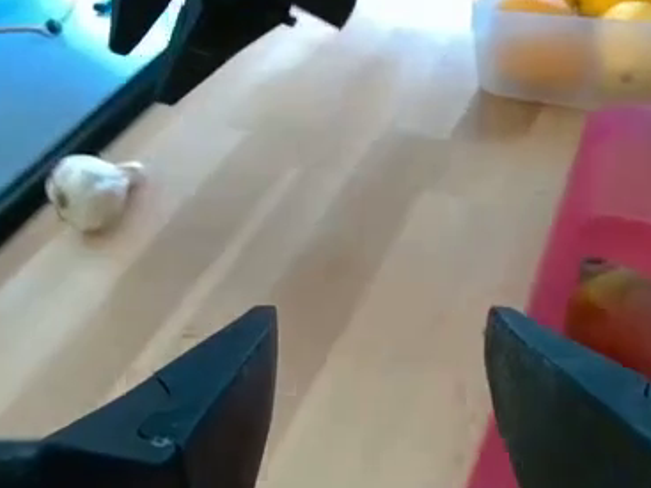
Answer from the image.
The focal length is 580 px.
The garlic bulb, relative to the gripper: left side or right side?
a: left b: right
a
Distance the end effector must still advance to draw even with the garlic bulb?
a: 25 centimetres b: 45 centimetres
a
